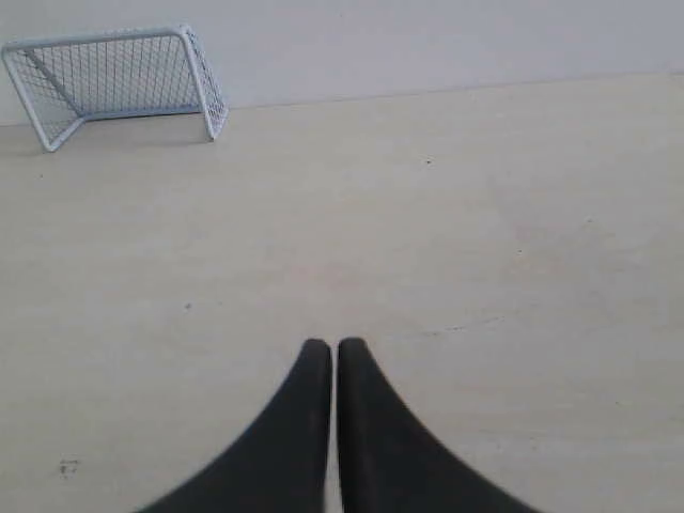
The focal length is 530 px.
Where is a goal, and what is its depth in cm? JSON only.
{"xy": [75, 80], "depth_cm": 63.0}
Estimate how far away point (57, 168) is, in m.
0.579
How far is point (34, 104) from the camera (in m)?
0.600
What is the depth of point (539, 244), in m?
0.404
